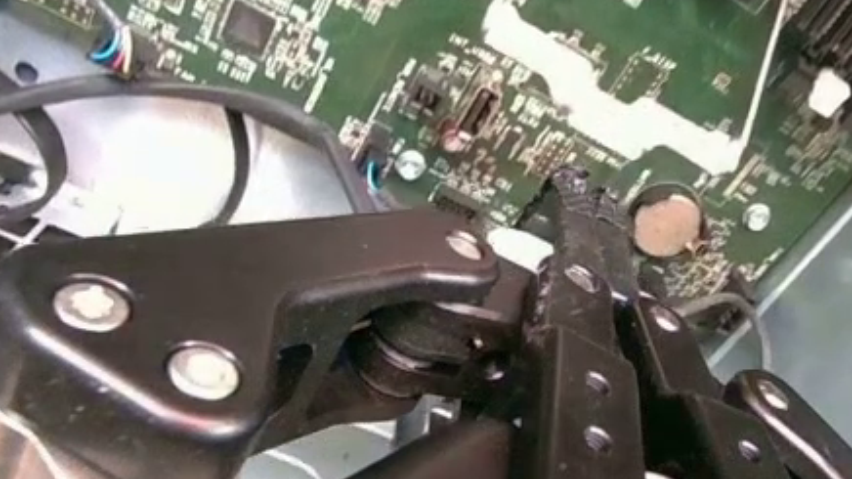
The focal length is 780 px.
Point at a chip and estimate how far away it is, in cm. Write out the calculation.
Location: (247, 26)
Edge pixels: (224, 16), (270, 38)
Size in the image = sqrt((270 - 224)**2 + (38 - 16)**2) = 51 px
Actual size ~ 1.2 cm
Depth = focal length * actual size / size in the image = 780 * 1.2 / 51 = 18.4 cm
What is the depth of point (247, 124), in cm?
21.6
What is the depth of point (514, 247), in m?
0.14
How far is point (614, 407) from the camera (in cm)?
8.9
